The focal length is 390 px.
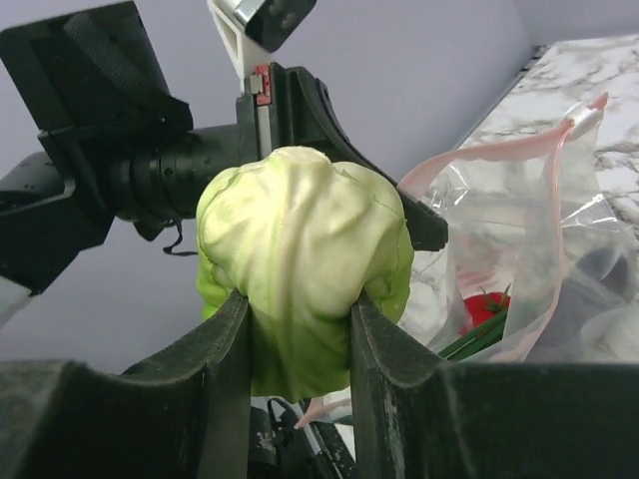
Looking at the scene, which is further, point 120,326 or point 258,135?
point 120,326

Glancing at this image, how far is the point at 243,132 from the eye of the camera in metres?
0.201

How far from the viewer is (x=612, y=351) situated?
36.0cm

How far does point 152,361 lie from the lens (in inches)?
3.11

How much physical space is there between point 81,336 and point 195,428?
2.169 feet

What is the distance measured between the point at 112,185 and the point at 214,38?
1.280ft

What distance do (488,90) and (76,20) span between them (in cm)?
72.5

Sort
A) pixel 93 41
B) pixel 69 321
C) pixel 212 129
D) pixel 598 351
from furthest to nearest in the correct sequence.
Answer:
pixel 69 321 > pixel 598 351 > pixel 212 129 > pixel 93 41

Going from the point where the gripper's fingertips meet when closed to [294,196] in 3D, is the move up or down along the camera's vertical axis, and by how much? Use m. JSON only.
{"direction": "up", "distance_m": 0.034}

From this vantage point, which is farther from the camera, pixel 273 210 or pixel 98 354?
pixel 98 354

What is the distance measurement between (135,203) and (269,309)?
0.158 metres

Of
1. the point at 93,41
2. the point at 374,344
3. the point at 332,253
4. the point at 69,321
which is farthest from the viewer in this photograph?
the point at 69,321

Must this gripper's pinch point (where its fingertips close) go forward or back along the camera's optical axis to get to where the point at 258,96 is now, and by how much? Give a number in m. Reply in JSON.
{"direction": "forward", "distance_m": 0.048}

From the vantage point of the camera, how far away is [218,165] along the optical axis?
217 mm

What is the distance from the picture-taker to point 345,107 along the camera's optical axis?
640 millimetres

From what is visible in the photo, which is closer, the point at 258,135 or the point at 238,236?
the point at 238,236

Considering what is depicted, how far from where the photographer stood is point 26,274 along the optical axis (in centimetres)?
23.5

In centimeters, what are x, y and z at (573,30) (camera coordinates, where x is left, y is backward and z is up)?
(-42.6, -65.6, 35.8)

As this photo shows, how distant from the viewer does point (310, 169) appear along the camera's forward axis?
126mm

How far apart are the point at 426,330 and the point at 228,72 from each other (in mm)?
450

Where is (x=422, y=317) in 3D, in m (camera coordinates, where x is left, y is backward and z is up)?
(-0.135, -0.524, -0.102)

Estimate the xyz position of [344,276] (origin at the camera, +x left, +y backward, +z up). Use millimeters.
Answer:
(-7, -118, -11)

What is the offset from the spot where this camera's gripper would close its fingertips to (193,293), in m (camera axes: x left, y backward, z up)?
(0.210, -0.506, -0.068)

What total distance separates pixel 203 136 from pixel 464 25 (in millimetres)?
630

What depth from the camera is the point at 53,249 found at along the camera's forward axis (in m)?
0.232

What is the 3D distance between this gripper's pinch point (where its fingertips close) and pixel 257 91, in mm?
109

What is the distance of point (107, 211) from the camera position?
0.788ft
